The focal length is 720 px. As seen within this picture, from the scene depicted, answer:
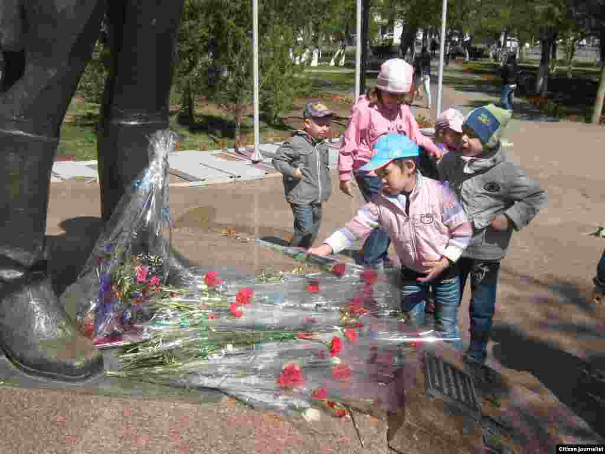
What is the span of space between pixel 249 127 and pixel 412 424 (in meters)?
11.9

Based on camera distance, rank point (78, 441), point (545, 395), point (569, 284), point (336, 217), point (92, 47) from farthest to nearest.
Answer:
1. point (336, 217)
2. point (569, 284)
3. point (545, 395)
4. point (92, 47)
5. point (78, 441)

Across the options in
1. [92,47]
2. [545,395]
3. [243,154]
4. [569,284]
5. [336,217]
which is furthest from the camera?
[243,154]

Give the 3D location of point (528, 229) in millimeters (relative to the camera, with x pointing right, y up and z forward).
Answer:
(2020, -18, 6422)

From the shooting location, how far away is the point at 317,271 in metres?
3.35

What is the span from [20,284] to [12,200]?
1.02 ft

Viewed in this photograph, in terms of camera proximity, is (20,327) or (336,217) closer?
(20,327)

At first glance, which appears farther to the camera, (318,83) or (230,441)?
(318,83)

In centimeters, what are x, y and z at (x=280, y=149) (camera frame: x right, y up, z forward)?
(-15, 54, 502)

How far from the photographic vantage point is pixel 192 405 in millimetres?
2455

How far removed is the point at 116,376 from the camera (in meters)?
2.68

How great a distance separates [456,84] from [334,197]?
72.7ft

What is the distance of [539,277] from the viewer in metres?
5.07

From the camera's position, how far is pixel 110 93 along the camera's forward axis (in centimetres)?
315

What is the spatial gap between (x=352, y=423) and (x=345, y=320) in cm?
69

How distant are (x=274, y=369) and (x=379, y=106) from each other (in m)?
2.71

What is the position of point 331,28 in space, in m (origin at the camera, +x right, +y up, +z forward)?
(1.21, 8.40, 30.38)

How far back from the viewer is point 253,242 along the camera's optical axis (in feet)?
15.0

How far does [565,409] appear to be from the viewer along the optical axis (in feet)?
10.4

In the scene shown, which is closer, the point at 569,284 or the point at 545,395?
the point at 545,395

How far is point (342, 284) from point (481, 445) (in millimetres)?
1130

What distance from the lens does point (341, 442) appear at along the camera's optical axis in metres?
2.32

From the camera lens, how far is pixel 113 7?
9.73ft
